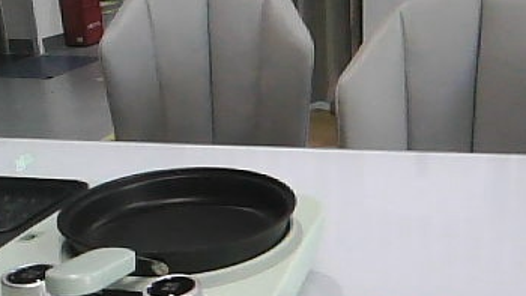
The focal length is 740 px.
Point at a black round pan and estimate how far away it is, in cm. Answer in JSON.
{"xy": [194, 220], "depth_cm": 56.2}
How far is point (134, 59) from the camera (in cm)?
171.7
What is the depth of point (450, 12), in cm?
134.9
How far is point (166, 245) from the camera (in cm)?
51.5
